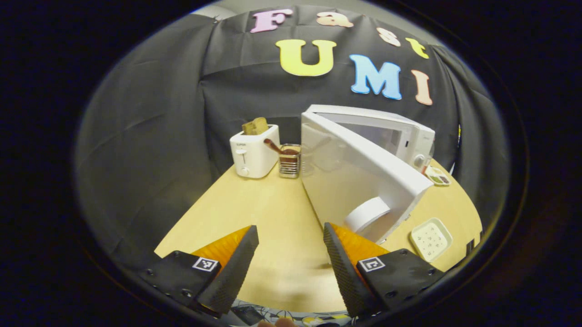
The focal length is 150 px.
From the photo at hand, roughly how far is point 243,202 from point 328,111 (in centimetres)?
40.1

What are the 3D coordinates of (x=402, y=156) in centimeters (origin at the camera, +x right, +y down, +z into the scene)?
(36.2, -3.4, 37.0)

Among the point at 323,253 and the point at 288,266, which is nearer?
the point at 288,266

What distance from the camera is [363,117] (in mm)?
358

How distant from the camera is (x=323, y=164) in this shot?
277 mm

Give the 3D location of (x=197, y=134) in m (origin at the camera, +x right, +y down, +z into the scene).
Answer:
(-0.570, -0.215, 0.734)

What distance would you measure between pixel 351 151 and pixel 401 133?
0.316 meters

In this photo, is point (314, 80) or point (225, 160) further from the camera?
point (225, 160)

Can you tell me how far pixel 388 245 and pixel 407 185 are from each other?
296mm

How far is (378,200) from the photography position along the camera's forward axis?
125mm

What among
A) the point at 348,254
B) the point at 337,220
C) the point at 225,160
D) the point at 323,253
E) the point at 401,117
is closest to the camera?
the point at 348,254

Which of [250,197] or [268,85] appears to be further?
[268,85]

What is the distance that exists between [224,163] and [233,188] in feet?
1.842

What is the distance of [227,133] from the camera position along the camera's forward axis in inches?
33.92

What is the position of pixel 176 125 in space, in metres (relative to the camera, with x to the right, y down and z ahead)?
(-0.613, -0.247, 0.564)

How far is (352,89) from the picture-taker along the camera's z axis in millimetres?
708

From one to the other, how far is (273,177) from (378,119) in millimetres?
435

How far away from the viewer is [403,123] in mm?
322

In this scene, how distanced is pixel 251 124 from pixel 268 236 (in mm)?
456

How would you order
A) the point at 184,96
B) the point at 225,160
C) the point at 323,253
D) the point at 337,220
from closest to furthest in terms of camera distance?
the point at 337,220, the point at 323,253, the point at 184,96, the point at 225,160

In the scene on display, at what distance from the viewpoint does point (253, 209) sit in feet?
1.288

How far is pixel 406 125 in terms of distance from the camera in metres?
0.319

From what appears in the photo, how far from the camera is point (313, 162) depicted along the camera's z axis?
13.46 inches
